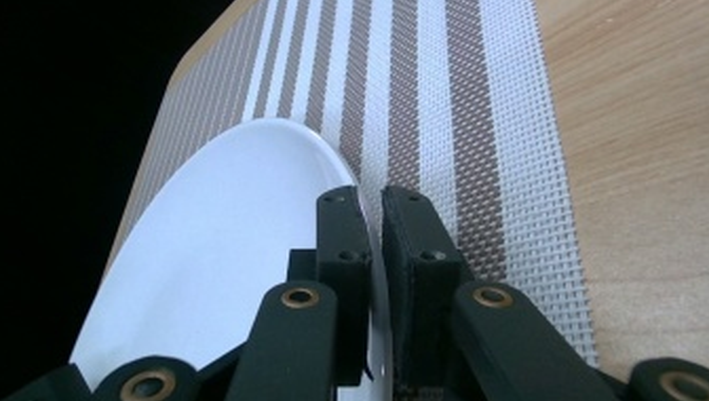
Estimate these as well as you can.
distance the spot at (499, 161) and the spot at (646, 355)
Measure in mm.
48 millimetres.
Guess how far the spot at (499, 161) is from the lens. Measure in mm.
106 millimetres.
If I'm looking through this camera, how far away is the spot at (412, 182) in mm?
124 millimetres.
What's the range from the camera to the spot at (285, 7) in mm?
246 millimetres.
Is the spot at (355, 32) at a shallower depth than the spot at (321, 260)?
No.
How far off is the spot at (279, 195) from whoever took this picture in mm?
170 millimetres.
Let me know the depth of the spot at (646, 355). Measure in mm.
73 millimetres.
